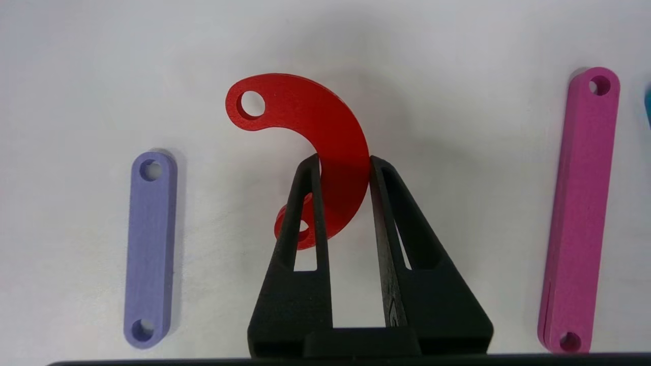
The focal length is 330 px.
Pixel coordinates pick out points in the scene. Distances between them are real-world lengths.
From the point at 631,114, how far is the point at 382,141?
11.7 centimetres

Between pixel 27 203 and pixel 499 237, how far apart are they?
0.226 metres

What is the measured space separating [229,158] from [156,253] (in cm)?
5.4

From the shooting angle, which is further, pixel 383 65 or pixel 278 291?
pixel 383 65

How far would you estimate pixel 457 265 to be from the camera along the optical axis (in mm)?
150

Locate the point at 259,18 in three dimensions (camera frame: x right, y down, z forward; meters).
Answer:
(-0.031, -0.080, 0.160)

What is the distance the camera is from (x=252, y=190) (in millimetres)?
155

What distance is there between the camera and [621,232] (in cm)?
14.9

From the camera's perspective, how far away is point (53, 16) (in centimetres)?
16.4

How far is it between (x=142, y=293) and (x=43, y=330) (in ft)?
0.181

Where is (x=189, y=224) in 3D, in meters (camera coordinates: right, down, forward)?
(-0.063, 0.021, 0.155)

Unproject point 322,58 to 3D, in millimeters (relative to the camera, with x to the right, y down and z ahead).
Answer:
(0, -59, 158)

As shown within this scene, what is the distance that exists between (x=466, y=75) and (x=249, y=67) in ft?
0.341

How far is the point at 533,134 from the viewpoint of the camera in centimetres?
15.3

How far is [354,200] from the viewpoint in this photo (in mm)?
131

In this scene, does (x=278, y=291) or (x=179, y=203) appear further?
(x=179, y=203)

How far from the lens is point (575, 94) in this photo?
148mm

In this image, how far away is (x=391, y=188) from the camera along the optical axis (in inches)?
4.46

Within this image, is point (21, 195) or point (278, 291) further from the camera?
point (21, 195)

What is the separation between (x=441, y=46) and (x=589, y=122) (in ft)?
0.244

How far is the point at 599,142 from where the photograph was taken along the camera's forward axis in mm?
145
